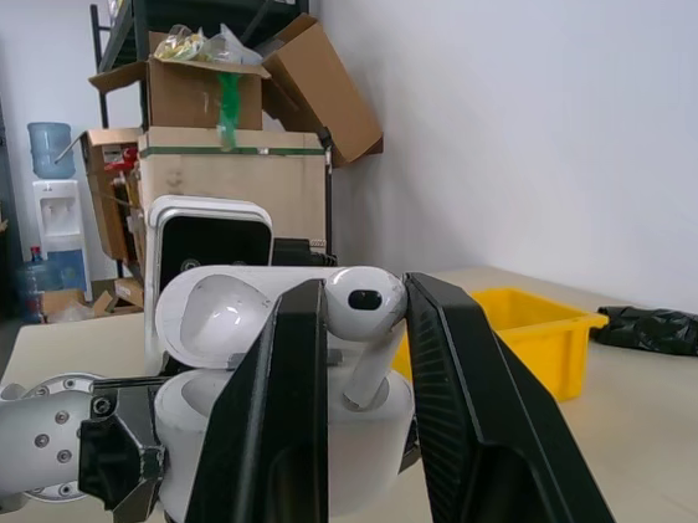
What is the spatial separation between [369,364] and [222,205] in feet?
0.385

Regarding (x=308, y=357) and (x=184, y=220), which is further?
(x=184, y=220)

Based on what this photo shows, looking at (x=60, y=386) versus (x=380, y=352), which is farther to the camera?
(x=60, y=386)

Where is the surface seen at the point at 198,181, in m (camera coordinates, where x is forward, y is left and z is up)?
(1.124, 0.348, 0.183)

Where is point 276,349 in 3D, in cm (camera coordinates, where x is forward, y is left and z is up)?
(6.8, 1.0, -1.2)

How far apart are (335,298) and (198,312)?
37 mm

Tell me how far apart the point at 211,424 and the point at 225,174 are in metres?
1.144

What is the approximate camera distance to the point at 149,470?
0.109 m

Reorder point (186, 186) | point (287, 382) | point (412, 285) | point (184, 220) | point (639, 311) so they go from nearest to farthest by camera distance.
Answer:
point (287, 382) < point (412, 285) < point (184, 220) < point (639, 311) < point (186, 186)

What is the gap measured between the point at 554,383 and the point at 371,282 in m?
0.406

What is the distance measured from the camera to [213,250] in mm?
192

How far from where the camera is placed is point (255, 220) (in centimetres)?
19.6

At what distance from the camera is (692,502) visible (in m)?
0.314

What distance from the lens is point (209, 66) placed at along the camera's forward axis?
106.3cm

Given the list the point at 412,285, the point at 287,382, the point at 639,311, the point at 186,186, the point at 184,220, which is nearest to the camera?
the point at 287,382

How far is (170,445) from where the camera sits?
105mm

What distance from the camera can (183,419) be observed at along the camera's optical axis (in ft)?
0.334

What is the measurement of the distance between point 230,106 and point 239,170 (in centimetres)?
15.2

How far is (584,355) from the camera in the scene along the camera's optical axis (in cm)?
44.2

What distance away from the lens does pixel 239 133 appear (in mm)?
1148

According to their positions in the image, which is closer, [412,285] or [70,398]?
[412,285]

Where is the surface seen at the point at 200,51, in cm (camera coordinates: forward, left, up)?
(109.8, 33.4, 47.3)

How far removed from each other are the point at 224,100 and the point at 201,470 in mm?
1201
